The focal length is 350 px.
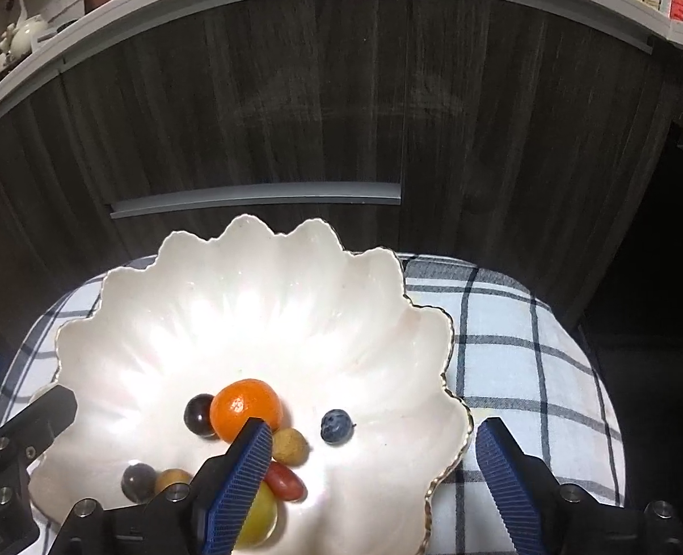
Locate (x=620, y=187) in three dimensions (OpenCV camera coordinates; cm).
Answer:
(45.5, -17.2, 43.5)

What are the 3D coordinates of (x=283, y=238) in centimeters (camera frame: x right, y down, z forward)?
(-4.5, -3.0, 26.5)

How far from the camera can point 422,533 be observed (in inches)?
4.22

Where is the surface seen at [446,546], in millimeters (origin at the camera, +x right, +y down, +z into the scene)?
(57, 149, 146)

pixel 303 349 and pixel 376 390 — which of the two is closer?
pixel 376 390

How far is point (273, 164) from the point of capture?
52.6 cm

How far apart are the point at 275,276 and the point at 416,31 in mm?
357

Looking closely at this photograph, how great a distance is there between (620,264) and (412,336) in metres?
0.518

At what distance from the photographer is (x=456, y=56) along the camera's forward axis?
14.67 inches

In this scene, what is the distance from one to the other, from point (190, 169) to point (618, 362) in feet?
2.678

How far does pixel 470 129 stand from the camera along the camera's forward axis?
0.443 m

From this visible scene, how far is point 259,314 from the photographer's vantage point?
0.270 metres

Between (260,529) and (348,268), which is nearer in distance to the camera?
(260,529)

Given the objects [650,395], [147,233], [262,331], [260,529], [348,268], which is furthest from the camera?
[147,233]

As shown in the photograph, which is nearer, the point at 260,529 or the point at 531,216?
the point at 260,529

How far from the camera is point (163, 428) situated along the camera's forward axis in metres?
0.211

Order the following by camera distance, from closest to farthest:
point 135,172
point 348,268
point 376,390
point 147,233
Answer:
point 376,390 → point 348,268 → point 135,172 → point 147,233

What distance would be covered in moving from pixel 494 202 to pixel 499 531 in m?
0.484

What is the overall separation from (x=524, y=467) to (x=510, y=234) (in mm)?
553

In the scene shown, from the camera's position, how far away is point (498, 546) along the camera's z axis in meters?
0.140

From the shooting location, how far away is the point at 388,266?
22.3 centimetres

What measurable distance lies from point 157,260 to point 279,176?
31.8cm

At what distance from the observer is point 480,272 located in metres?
0.294
